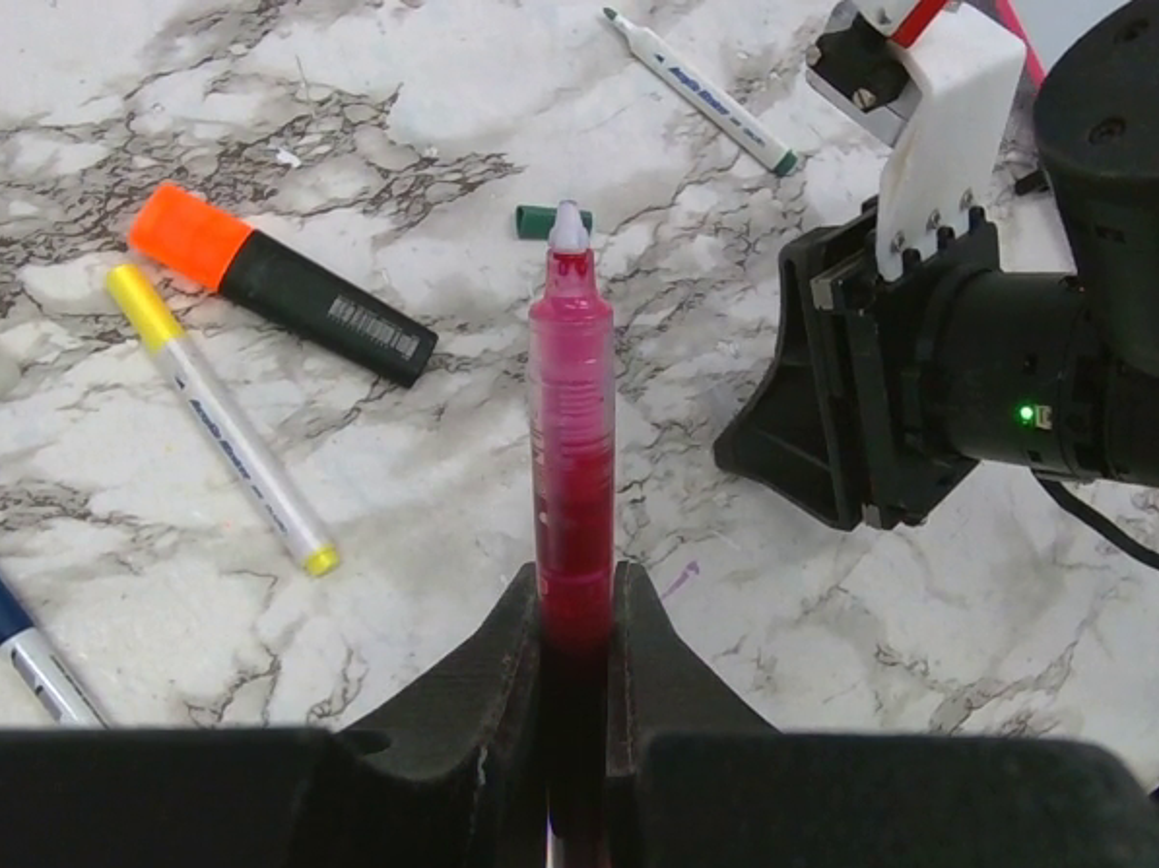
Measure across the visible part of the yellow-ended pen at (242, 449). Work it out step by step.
Physical size ~ 12.3 cm
Opposite edges: (114, 269), (328, 569)
Size in the image = sqrt((328 - 114)**2 + (569 - 269)**2) = 369 px
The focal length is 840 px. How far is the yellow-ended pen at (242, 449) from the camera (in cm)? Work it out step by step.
Depth = focal length * physical size / size in the image = 840 * 12.3 / 369 = 28.0 cm
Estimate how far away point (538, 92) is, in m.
0.36
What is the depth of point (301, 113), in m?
0.32
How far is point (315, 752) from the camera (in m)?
0.03
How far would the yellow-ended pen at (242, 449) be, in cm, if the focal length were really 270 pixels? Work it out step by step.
Depth = focal length * physical size / size in the image = 270 * 12.3 / 369 = 9.0 cm
